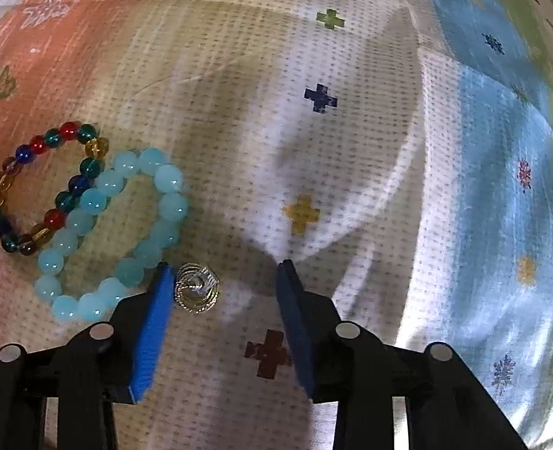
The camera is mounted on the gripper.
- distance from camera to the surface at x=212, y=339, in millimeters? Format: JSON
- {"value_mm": 111}
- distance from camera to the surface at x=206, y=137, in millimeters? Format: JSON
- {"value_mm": 128}
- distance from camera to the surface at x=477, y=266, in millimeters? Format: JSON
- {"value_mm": 135}
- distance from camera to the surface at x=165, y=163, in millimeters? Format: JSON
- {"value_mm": 124}
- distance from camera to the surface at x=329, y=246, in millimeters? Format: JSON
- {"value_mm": 123}
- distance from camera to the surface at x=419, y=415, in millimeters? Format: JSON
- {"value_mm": 62}
